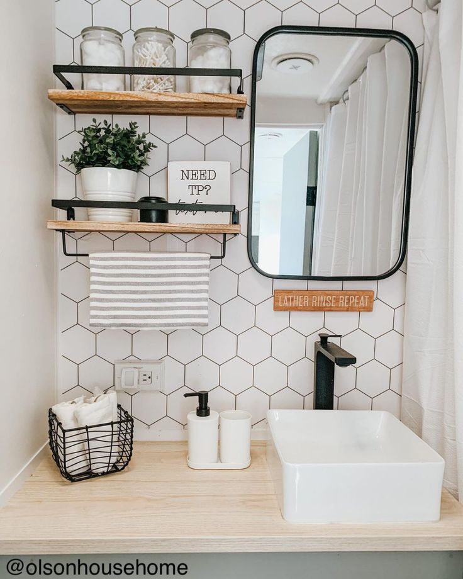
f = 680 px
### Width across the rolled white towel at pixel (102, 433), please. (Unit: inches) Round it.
The rolled white towel at pixel (102, 433): about 3 in.

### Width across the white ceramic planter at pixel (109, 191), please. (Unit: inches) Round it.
The white ceramic planter at pixel (109, 191): about 5 in.

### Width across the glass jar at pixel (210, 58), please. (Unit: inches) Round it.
The glass jar at pixel (210, 58): about 4 in.

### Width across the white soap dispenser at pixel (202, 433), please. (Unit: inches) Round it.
The white soap dispenser at pixel (202, 433): about 3 in.

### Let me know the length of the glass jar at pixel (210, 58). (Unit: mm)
around 141 mm

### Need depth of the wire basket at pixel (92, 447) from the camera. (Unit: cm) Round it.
Looks like 146 cm.

